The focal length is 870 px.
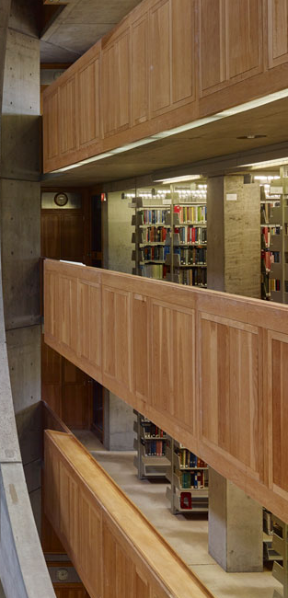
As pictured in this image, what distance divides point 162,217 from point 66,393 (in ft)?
14.6

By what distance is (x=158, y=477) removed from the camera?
11.0 metres

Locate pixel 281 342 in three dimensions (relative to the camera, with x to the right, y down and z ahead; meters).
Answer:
(0.61, 0.19, 4.04)

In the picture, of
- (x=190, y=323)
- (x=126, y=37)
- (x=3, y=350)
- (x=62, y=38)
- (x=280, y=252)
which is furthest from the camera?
(x=62, y=38)

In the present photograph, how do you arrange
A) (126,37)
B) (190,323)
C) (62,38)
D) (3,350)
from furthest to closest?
1. (62,38)
2. (3,350)
3. (126,37)
4. (190,323)

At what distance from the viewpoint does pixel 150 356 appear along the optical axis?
625 centimetres

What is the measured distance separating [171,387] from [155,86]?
2.00 meters

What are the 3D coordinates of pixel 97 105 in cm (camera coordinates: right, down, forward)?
(-41, -173, 758)

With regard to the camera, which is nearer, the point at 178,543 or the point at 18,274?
the point at 178,543

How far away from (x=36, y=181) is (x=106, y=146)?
3910 millimetres

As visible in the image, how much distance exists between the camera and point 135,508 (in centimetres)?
833

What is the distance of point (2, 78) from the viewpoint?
31.5 ft

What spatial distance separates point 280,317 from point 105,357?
375 centimetres

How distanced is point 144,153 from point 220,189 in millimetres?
902

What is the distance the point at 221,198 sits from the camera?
8.19m

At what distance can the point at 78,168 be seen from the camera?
9.94m

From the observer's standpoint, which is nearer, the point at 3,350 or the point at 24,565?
the point at 24,565

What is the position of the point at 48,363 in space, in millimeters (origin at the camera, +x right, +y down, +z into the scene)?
(-1659, 1089, 15165)

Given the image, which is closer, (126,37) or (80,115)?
(126,37)

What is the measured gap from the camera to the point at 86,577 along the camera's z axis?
900 centimetres

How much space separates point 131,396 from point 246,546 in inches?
79.4

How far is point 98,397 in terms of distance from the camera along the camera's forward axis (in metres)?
15.1

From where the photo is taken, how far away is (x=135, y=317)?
6586 mm
